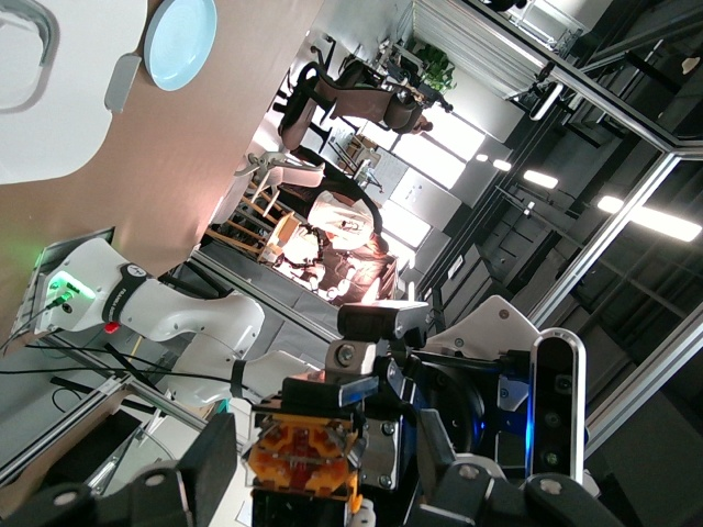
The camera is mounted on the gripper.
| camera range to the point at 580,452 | 8 inches |
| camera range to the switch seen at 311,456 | 6 inches |
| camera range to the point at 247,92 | 48 inches |
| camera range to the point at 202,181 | 51 inches |
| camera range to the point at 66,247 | 33 inches |
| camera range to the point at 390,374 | 8 inches |
